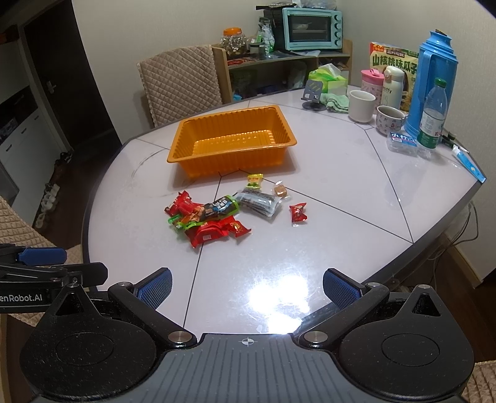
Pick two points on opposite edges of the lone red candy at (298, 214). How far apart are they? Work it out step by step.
Real span ≈ 3.4 cm
Opposite edges: (297, 203), (300, 222)
Span in the image = √((300 - 297)² + (222 - 203)²) = 19 px
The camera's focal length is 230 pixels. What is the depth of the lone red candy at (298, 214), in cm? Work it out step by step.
Depth = focal length × real span / span in the image = 230 × 3.4 / 19 = 41.2 cm
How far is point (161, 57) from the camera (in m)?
1.015
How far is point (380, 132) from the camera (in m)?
0.582
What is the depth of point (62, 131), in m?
2.273
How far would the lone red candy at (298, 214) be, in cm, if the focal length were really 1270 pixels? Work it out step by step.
Depth = focal length × real span / span in the image = 1270 × 3.4 / 19 = 227.3 cm
